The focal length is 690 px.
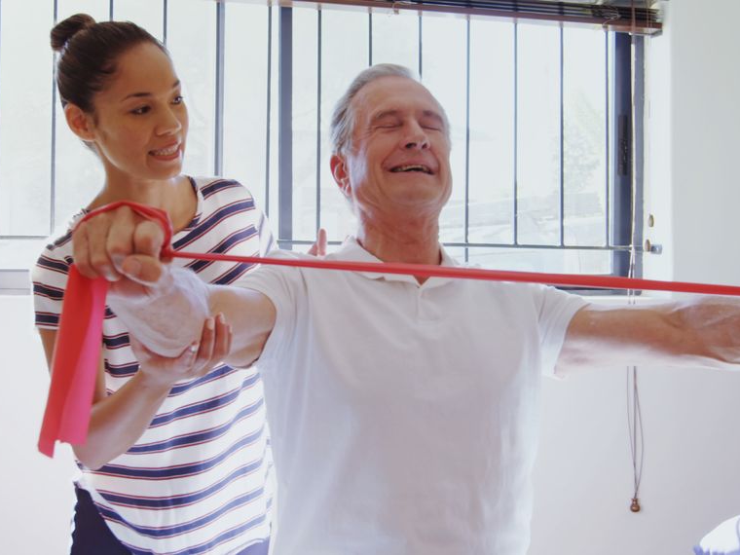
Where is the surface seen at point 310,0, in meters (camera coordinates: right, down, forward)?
(-0.20, -0.92, 2.28)

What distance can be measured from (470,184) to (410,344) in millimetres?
1669

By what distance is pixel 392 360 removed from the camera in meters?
0.99

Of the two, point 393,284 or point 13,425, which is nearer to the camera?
point 393,284

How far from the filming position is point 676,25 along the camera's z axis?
8.23 ft

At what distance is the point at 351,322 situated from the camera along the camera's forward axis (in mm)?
1022

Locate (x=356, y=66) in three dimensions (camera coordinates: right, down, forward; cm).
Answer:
(-5, -76, 249)

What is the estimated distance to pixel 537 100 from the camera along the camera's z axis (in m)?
2.64

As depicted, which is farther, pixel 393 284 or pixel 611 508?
pixel 611 508

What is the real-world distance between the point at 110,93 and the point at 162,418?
21.2 inches

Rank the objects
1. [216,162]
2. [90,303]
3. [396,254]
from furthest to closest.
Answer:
[216,162]
[396,254]
[90,303]

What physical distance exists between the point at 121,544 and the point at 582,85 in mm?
2290

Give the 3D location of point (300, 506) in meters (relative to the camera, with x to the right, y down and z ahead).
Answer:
(-0.10, 0.33, 1.00)

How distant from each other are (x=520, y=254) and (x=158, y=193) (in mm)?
1756

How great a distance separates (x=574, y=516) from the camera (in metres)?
2.47

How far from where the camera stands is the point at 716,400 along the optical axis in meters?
2.57

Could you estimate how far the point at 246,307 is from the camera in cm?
95

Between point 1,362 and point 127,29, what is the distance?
134cm

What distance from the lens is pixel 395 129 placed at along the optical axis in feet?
3.84

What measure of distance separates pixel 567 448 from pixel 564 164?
3.45ft

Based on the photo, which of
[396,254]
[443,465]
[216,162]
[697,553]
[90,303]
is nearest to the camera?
[90,303]

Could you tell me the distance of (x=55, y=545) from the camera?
2069 mm

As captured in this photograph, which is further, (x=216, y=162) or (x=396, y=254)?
(x=216, y=162)
